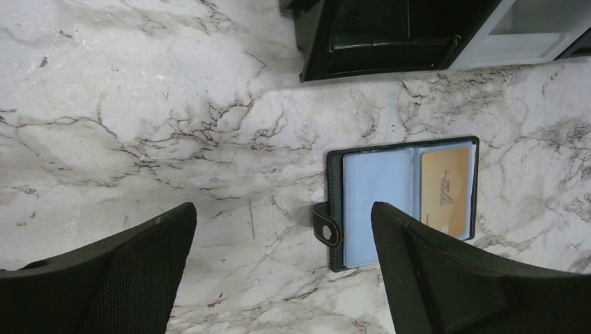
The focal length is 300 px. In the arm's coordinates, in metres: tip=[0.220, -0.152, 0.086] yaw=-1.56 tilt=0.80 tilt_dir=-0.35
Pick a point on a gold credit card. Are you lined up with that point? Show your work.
Gold credit card: at (444, 163)
Spot straight below the gripper: (250, 182)
Offset right in the image ~ 0.171 m
Offset up in the image ~ 0.007 m
Image right, in the arm's axes = (cos(yaw), sin(yaw)) = (cos(-1.56), sin(-1.56)) = (0.011, -1.000)
Image up, in the arm's axes = (-sin(yaw), cos(yaw)) = (1.000, 0.011)
Move = offset right * image right + offset up * image up = 0.171 * (0.011, -1.000) + 0.007 * (1.000, 0.011) = (0.009, -0.171) m
Goal = tip + move = (0.220, -0.152) + (0.009, -0.171) = (0.229, -0.323) m
Length of the move = sqrt(0.009**2 + (-0.171)**2) = 0.171 m
Lined up (within 0.02 m)? 0.171 >= 0.02, so no
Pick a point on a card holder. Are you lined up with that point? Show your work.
Card holder: at (376, 172)
Spot straight below the gripper: (250, 182)
Offset right in the image ~ 0.101 m
Offset up in the image ~ 0.004 m
Image right, in the arm's axes = (cos(yaw), sin(yaw)) = (cos(-1.56), sin(-1.56)) = (0.011, -1.000)
Image up, in the arm's axes = (-sin(yaw), cos(yaw)) = (1.000, 0.011)
Move = offset right * image right + offset up * image up = 0.101 * (0.011, -1.000) + 0.004 * (1.000, 0.011) = (0.005, -0.101) m
Goal = tip + move = (0.220, -0.152) + (0.005, -0.101) = (0.225, -0.253) m
Length of the move = sqrt(0.005**2 + (-0.101)**2) = 0.101 m
Lined up (within 0.02 m)? 0.101 >= 0.02, so no
